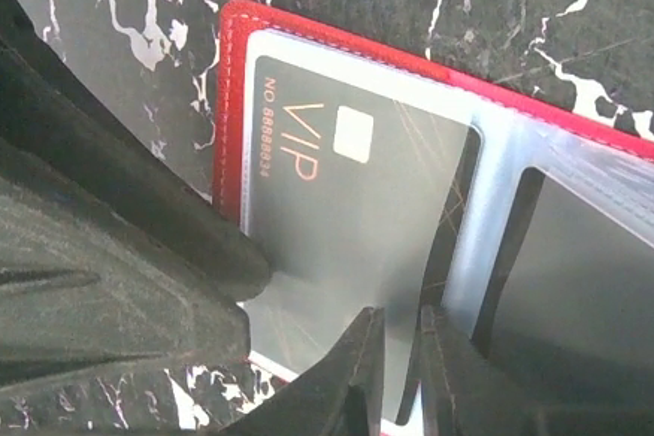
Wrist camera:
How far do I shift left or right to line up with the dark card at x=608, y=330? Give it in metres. It comes to 0.046 metres right.
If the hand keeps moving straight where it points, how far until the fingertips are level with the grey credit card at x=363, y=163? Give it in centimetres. Something like 2.2 centimetres.
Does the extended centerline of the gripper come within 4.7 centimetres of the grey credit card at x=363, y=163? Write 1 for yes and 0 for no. 1
